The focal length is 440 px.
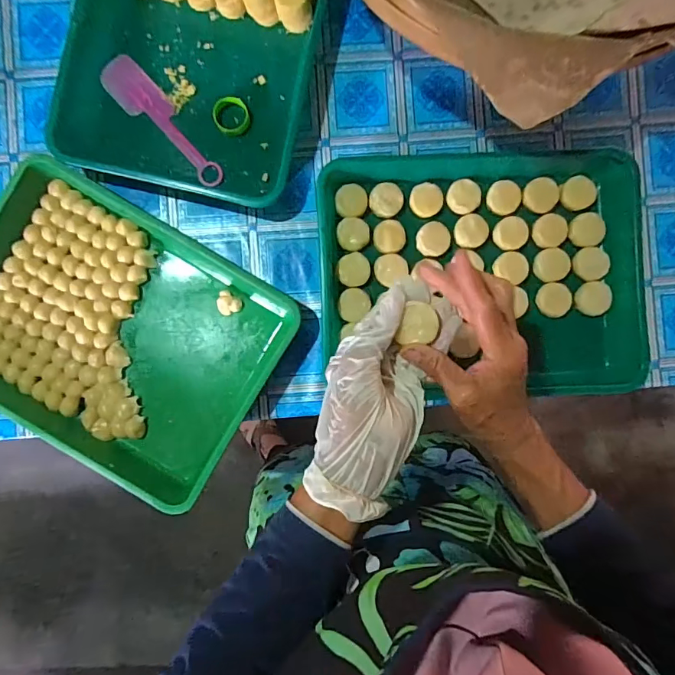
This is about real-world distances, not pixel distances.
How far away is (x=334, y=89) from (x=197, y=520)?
1266 millimetres

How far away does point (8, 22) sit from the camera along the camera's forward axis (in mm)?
529

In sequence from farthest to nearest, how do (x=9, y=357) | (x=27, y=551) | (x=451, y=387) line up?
(x=27, y=551)
(x=9, y=357)
(x=451, y=387)

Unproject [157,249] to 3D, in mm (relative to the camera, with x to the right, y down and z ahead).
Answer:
(-216, -106, 527)

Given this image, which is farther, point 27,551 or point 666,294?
point 27,551

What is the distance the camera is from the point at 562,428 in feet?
4.033

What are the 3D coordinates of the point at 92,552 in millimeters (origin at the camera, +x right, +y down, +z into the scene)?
(-717, 627, 1286)

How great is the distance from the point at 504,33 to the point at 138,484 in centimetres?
58.6

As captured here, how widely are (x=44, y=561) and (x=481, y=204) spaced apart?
1486 mm

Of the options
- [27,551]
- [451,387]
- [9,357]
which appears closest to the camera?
[451,387]

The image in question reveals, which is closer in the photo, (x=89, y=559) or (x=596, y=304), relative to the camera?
(x=596, y=304)

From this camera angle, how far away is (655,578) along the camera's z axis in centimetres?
126.1

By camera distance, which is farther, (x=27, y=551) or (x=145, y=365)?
(x=27, y=551)

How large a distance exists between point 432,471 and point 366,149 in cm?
41.7

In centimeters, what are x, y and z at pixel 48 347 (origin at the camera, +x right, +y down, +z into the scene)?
(-34.2, 1.1, 52.2)

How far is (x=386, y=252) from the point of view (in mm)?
522

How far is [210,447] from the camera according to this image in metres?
0.525

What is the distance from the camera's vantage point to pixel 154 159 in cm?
53.0

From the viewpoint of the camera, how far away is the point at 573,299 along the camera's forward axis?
20.61 inches

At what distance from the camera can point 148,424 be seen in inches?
20.99

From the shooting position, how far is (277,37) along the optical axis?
1.753 ft

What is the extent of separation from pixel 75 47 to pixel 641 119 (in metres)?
0.673

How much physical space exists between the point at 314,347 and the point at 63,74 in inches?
16.41
